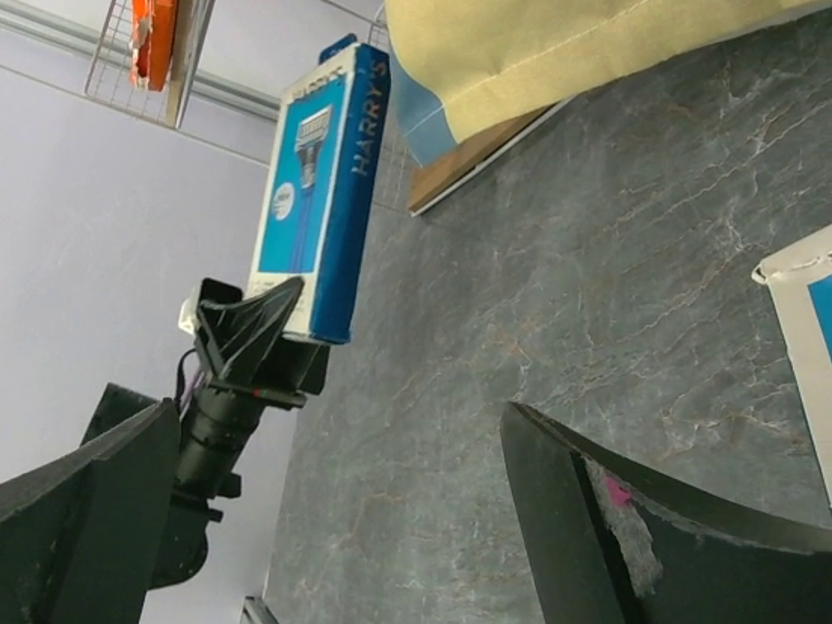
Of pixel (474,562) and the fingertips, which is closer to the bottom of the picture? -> Pixel (474,562) is closer to the bottom edge than the fingertips.
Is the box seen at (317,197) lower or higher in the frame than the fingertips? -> The box seen at (317,197) is higher in the frame.
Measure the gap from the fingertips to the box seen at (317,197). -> Right now, the box seen at (317,197) is 10.7 inches from the gripper tips.
